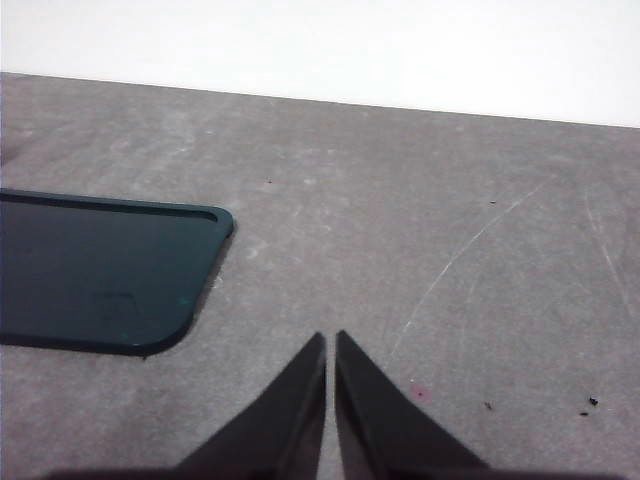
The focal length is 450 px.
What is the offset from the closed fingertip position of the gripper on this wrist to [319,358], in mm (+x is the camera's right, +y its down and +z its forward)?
(-3, -2, -19)

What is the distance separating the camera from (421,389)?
0.835 feet

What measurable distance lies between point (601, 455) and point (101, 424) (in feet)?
0.822

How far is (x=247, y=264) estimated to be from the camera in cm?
33.9

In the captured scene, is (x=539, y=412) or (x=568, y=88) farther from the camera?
(x=568, y=88)

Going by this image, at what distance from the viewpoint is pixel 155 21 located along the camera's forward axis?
25.31 inches

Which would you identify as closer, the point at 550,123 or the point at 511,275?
the point at 511,275

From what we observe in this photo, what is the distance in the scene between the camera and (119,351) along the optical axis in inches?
10.23

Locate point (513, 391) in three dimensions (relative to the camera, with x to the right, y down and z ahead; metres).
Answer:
(0.106, 0.087, 0.258)

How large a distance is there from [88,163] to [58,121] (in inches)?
5.48

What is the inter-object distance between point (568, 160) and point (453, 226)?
0.828ft

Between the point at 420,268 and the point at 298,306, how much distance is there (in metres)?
0.106

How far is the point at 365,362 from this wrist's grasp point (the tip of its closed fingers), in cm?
2.3

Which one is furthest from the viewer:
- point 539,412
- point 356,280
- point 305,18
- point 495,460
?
point 305,18

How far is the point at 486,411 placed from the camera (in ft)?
0.806

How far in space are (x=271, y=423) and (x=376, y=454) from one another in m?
0.019

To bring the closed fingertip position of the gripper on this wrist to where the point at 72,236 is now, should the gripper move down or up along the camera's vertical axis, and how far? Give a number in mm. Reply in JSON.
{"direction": "up", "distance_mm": 31}

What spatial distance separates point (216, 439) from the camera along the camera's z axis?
2.91 inches

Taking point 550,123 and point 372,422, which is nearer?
point 372,422

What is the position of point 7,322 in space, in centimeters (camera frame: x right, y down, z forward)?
(-19.1, 5.0, 27.0)

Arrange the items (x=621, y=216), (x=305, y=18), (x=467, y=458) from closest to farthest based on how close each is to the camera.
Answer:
(x=467, y=458) < (x=621, y=216) < (x=305, y=18)

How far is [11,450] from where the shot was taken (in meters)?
0.208

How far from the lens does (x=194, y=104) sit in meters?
0.637

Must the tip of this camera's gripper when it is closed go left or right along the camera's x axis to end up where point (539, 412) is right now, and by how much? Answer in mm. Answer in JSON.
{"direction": "right", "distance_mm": 114}

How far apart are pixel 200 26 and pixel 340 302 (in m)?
0.513

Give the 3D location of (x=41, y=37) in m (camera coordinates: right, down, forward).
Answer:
(-0.424, -0.298, 0.667)

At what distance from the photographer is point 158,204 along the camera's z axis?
1.287 feet
